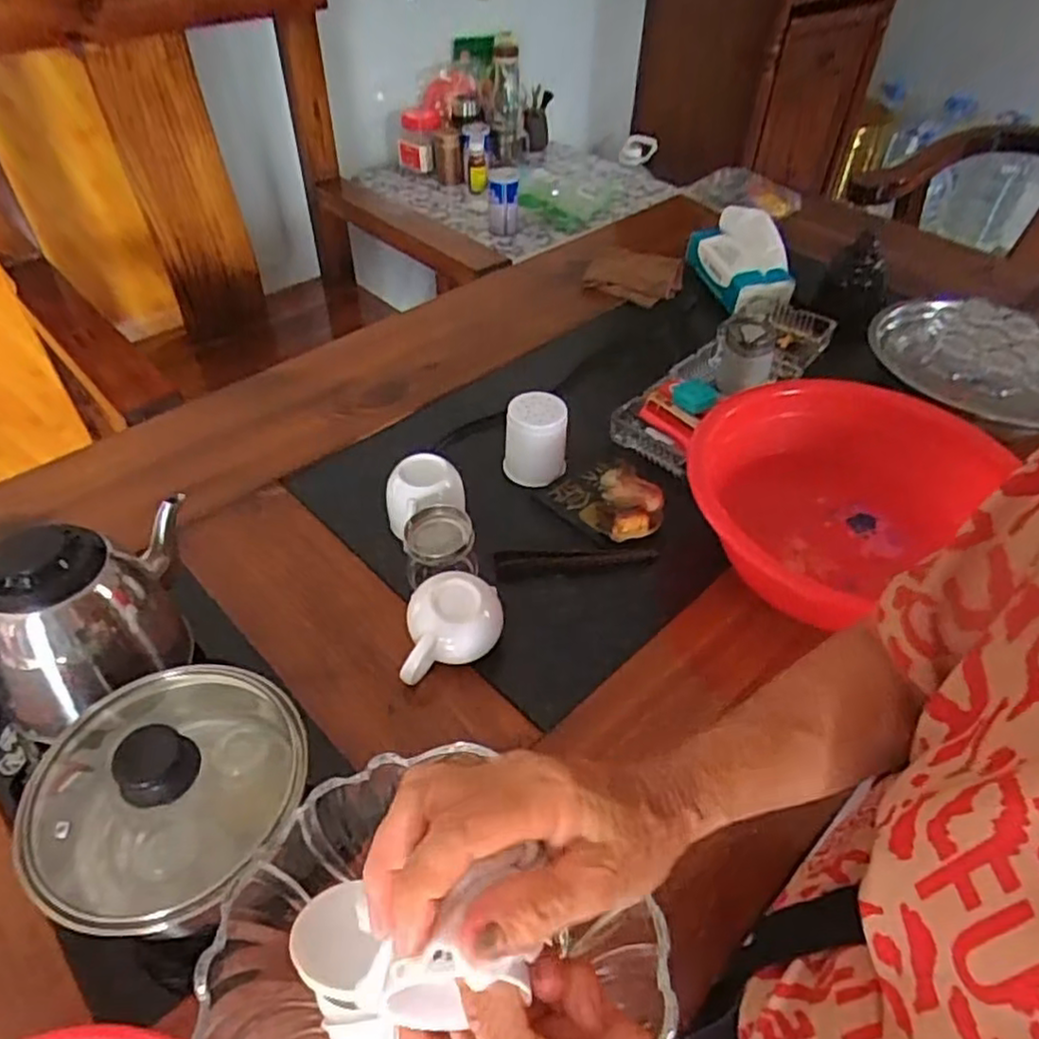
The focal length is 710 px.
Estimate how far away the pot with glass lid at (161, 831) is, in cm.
44.7
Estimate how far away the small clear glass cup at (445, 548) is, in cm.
63.5
